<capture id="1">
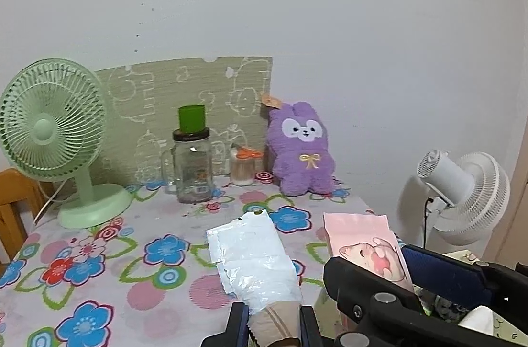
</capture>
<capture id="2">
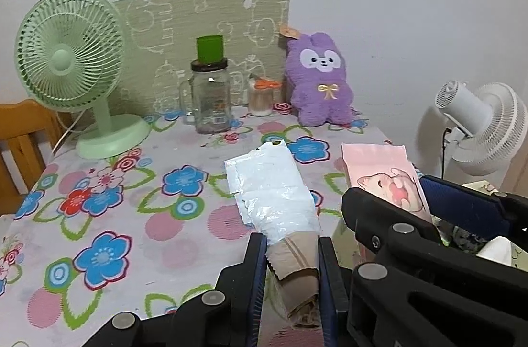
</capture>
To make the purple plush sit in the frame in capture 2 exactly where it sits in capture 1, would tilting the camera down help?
no
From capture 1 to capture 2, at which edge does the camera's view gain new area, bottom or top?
bottom
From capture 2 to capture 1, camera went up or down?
up
